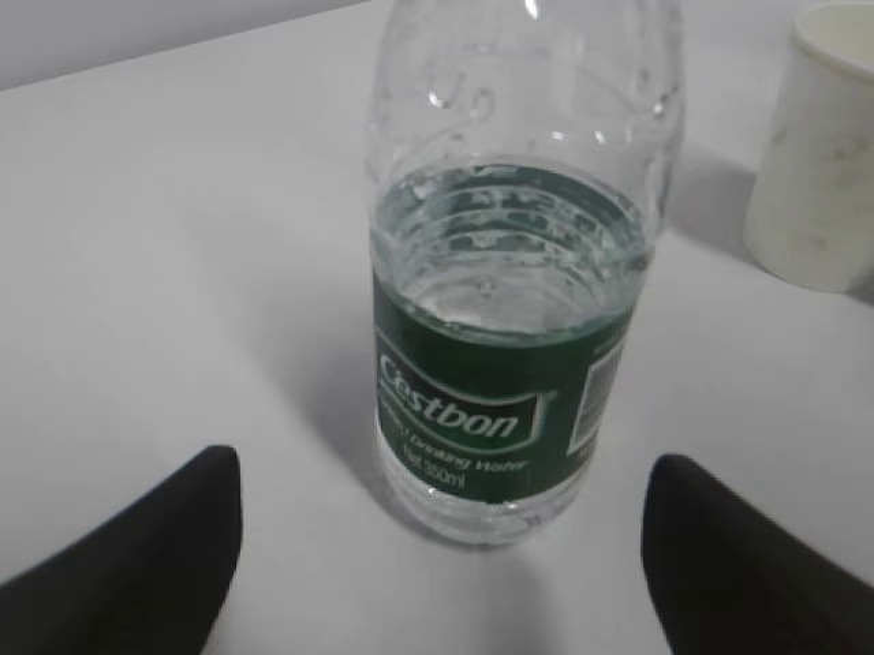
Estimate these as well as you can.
Query: Camera's-eye view: which sideways move, right or left, would carry the gripper clear of the bottle at (526, 122)? Format: JSON
Result: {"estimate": "left"}
Query: Drawing a vertical line through the cup at (809, 232), how many of the bottle at (526, 122) and the cup at (809, 232) lie strictly to its right in the picture: one or none? Format: JSON
Result: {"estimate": "none"}
Query: If the camera rolled a half turn around its lens axis, which side of the image would the cup at (809, 232) be on, left or right? Format: JSON
Result: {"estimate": "left"}
